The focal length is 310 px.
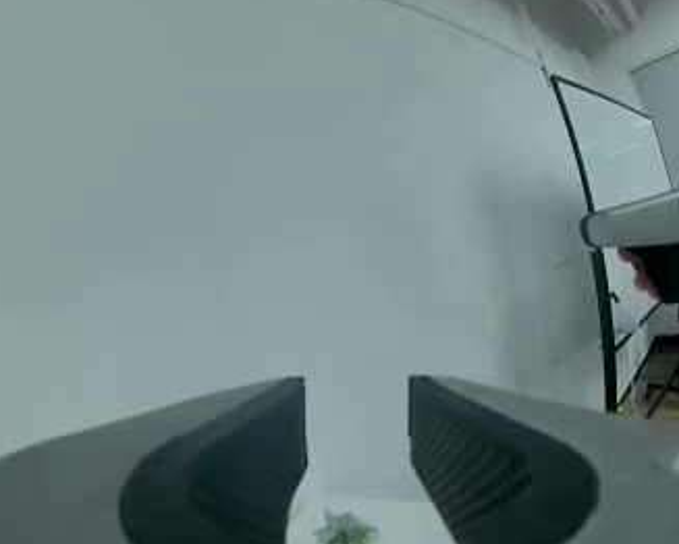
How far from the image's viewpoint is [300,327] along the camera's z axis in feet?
2.166

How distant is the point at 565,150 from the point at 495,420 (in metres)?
1.807

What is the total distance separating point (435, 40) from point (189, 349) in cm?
122.2

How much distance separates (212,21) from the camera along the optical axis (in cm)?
57.7

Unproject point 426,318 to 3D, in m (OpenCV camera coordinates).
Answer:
(0.228, 0.127, 0.813)

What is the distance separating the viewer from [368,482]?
27.83 inches

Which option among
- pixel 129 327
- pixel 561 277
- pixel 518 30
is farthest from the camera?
pixel 518 30

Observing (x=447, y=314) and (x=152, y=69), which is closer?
(x=152, y=69)

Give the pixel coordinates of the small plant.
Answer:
[345,536]

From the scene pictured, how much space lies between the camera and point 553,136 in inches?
49.88

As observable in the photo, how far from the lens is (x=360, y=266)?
28.85 inches

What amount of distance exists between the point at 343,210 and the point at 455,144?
19.45 inches

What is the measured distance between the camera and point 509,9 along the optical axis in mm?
1299

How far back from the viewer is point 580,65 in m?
1.737

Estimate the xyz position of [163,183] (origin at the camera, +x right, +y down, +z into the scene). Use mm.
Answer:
(-342, -161, 544)

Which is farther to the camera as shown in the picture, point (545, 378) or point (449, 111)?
point (545, 378)

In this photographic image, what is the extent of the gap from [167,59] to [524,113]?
54.49 inches

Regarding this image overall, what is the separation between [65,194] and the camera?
0.461 metres
